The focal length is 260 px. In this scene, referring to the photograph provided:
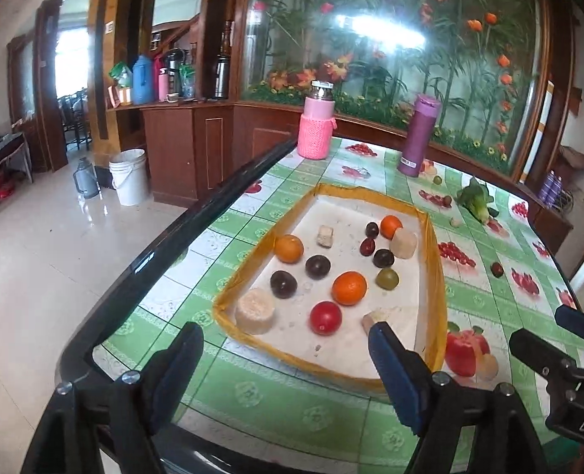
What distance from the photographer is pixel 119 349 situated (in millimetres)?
174

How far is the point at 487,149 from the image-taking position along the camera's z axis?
1.144 meters

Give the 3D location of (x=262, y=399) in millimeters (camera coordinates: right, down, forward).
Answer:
(-22, 125, 169)

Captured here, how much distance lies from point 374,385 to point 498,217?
66.0cm

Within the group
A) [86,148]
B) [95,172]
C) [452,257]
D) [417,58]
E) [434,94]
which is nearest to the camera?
[452,257]

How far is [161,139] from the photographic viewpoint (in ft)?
4.654

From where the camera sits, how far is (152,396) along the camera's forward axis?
0.058m

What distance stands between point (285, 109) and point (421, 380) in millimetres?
1453

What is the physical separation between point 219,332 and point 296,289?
8.9cm

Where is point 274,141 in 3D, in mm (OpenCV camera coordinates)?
(-102, -570, 1449)

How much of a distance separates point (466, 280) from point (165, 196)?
1.840 m

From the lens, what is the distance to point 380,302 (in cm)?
26.1

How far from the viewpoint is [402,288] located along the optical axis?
282mm

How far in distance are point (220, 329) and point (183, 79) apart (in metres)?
1.750

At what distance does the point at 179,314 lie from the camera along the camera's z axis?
21.9cm

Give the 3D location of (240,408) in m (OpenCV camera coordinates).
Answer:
(-0.039, 0.130, 0.160)

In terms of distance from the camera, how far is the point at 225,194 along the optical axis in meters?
0.394

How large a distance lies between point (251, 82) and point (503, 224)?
144.4cm

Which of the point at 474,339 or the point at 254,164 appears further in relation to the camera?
the point at 254,164

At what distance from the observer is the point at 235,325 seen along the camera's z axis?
0.202 m

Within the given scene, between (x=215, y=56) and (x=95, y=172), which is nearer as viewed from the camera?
(x=215, y=56)

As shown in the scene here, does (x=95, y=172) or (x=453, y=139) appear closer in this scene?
(x=453, y=139)

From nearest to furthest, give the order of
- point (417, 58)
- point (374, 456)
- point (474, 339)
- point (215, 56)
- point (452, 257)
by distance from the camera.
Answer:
1. point (374, 456)
2. point (474, 339)
3. point (452, 257)
4. point (417, 58)
5. point (215, 56)
